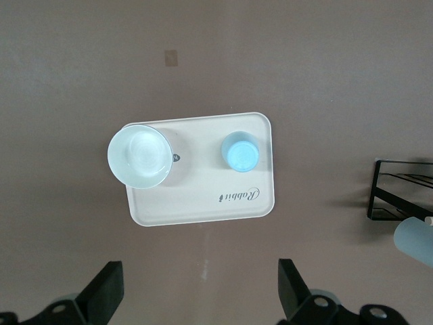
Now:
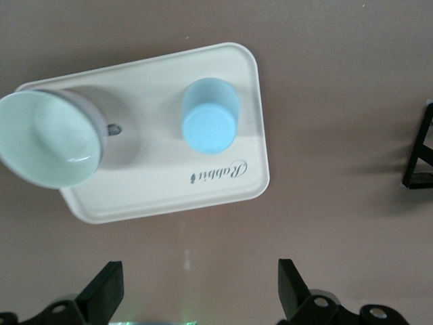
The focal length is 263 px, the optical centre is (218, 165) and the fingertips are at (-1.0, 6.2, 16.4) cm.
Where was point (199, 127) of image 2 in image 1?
[238, 154]
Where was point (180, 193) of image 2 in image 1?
[210, 208]
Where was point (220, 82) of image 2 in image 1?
[248, 134]
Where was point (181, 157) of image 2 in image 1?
[215, 181]
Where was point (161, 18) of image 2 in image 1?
[218, 96]
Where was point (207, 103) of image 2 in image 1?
[243, 141]
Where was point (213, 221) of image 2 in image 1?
[230, 234]
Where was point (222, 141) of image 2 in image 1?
[250, 164]
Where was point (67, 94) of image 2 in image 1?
[157, 129]
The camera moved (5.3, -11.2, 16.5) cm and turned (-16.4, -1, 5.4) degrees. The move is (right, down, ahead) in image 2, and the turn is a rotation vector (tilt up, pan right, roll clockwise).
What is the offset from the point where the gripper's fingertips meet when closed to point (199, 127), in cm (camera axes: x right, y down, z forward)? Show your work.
In image 1: (238, 154)
Lens distortion: small
Without the rotation = (238, 154) rotated by (16.4, 1, -5.4) degrees = (239, 73)
Disparity in y = 73 − 127 = -54 px
Pixels from centre = 73 − 165 = -92 px
Depth = (focal length × move down − pixels from centre × move ahead) / disparity = (263 × (-11.2) − (-92) × 16.5) / (-54) = (-2945.6 − (-1518)) / (-54) = -1427.6 / (-54) = 26.4 cm
Right of the camera = (x − centre x) × depth / focal length = (199 − 218) × 26.4 / 263 = -1.9 cm
Down from the camera = (y − centre y) × depth / focal length = (127 − 165) × 26.4 / 263 = -3.8 cm
From the fingertips = (right, down, depth) − fingertips = (-1.9, -3.8, 26.4) − (-1.0, 6.2, 16.4) = (-0.9, -10.0, 10.0) cm
If I closed now, would that point be between the fingertips? no
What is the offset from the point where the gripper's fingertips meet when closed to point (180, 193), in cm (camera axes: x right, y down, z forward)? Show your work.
In image 1: (210, 208)
Lens distortion: small
Without the rotation = (210, 208) rotated by (16.4, 1, -5.4) degrees = (215, 133)
Disparity in y = 133 − 193 = -60 px
Pixels from centre = 133 − 165 = -32 px
Depth = (focal length × move down − pixels from centre × move ahead) / disparity = (263 × (-11.2) − (-32) × 16.5) / (-60) = (-2945.6 − (-528)) / (-60) = -2417.6 / (-60) = 40.3 cm
Right of the camera = (x − centre x) × depth / focal length = (180 − 218) × 40.3 / 263 = -5.8 cm
Down from the camera = (y − centre y) × depth / focal length = (193 − 165) × 40.3 / 263 = 4.3 cm
From the fingertips = (right, down, depth) − fingertips = (-5.8, 4.3, 40.3) − (-1.0, 6.2, 16.4) = (-4.8, -1.9, 23.9) cm
If I closed now, would that point be between the fingertips? no
